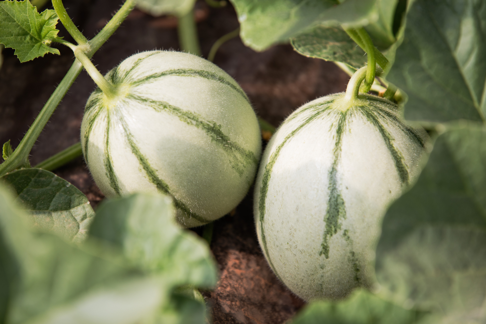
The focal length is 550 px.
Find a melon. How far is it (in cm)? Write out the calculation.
Position in the image: (333, 190)
Edge pixels: (294, 291), (362, 76)
Size in the image = √((362 - 294)² + (291 - 76)²) = 225 px
Physical size ≈ 15.2 cm
Depth = focal length · physical size / size in the image = 550 · 15.2 / 225 = 37.2 cm
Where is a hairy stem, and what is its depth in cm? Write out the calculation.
Position in the image: (370, 59)
Edge pixels: (363, 28), (369, 90)
Size in the image = √((369 - 363)² + (90 - 28)²) = 62 px
Physical size ≈ 4.3 cm
Depth = focal length · physical size / size in the image = 550 · 4.3 / 62 = 38.1 cm
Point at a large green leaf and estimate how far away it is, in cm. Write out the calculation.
Position in the image: (330, 46)
Edge pixels: (291, 39), (365, 55)
Size in the image = √((365 - 291)² + (55 - 39)²) = 76 px
Physical size ≈ 6.0 cm
Depth = focal length · physical size / size in the image = 550 · 6.0 / 76 = 43.4 cm
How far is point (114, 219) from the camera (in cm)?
29.7
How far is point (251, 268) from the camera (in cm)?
47.6
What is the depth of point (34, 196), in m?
0.39
